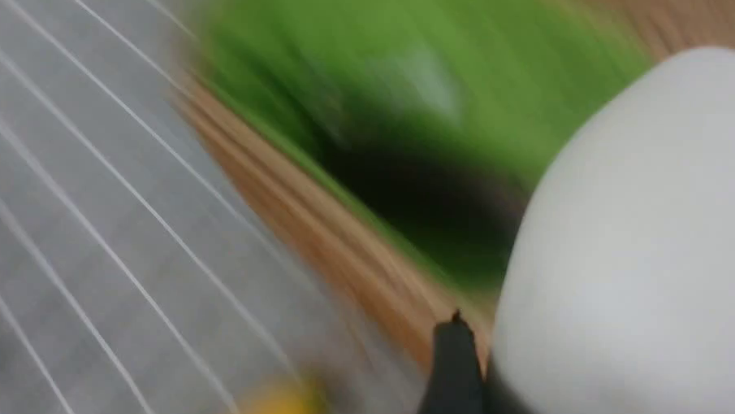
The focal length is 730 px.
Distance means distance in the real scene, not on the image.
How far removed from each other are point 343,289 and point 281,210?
6.5 centimetres

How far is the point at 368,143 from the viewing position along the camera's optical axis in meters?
0.42

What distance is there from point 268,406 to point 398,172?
0.504 ft

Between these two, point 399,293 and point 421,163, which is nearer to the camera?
point 399,293

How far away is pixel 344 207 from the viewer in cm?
32.1

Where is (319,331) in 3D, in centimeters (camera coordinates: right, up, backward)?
(-2.8, -7.4, -43.7)

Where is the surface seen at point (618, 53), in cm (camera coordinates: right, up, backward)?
(12.6, 7.7, -37.0)

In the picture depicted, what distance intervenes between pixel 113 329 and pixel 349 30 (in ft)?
0.79

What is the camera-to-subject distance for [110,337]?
0.47 metres

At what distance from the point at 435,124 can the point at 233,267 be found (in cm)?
16.3

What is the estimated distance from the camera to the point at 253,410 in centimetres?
42.6

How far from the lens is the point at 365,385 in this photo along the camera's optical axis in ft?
1.37

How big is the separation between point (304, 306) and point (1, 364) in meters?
0.21

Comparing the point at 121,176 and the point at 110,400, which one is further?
the point at 121,176

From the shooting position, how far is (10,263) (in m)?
0.52

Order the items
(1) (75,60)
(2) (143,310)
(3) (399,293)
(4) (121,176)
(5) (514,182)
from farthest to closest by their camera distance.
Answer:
1. (1) (75,60)
2. (4) (121,176)
3. (2) (143,310)
4. (5) (514,182)
5. (3) (399,293)

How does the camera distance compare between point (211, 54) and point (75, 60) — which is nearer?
point (211, 54)

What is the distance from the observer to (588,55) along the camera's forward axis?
377 mm

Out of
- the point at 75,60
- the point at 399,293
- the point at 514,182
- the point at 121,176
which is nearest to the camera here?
the point at 399,293

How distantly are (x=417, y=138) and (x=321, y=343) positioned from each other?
0.13 m

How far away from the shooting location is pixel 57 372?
471 mm

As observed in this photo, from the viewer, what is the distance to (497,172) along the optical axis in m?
0.39

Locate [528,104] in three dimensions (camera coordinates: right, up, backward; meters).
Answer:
(0.085, 0.054, -0.389)
